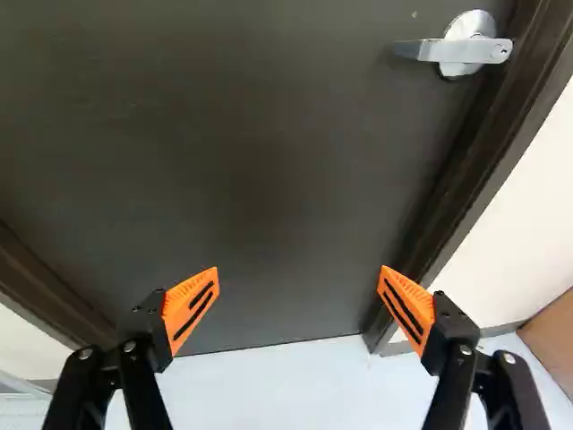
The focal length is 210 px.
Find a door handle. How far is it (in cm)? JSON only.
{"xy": [468, 47], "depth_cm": 25.3}
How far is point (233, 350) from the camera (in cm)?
89.6
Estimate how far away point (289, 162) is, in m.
0.40
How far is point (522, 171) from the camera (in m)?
0.38
